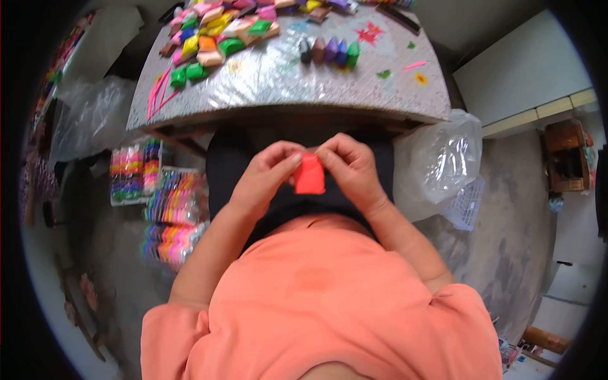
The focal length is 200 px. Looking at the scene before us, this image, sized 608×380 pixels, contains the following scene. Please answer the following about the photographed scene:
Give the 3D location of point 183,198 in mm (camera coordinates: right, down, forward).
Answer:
(-519, 19, 641)

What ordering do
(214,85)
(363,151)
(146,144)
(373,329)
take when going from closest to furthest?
(373,329) → (363,151) → (214,85) → (146,144)

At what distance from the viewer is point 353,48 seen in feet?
1.125

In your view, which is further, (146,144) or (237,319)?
(146,144)

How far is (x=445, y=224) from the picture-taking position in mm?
1192

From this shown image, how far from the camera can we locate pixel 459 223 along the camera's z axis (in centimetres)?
117.1

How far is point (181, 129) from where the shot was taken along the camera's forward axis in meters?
0.515

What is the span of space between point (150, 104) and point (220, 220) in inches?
15.96

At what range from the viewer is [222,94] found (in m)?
0.358

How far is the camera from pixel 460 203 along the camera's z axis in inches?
47.83

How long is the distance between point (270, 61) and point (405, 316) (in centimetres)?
51.8

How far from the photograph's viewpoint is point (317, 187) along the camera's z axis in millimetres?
287

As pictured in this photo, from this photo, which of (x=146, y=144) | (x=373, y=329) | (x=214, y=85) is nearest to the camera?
(x=373, y=329)

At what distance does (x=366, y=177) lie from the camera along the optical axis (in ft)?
0.870

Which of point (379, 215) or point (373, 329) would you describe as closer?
point (373, 329)

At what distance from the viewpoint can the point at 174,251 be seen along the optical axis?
19.88 inches

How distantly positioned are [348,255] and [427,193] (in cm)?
54.8

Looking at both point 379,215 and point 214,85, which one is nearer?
point 379,215

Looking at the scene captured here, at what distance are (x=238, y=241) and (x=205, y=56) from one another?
417mm

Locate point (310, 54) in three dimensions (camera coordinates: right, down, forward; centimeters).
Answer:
(-1.1, -32.6, 37.5)

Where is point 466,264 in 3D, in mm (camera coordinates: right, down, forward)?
(1290, 609, 1208)

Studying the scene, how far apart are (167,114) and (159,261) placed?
1.714 feet

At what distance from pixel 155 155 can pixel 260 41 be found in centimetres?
79.1
